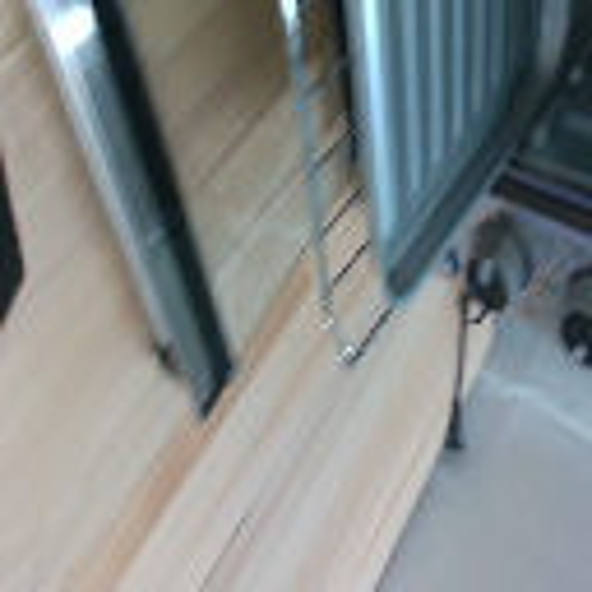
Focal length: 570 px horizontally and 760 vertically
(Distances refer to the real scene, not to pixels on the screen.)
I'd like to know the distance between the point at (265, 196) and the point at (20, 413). It's about 6 in.
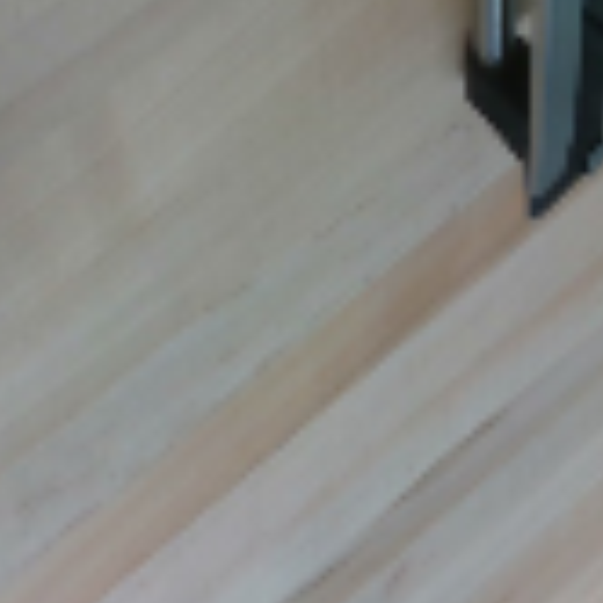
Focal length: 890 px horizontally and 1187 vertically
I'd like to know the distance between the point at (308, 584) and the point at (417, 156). It's about 6 in.
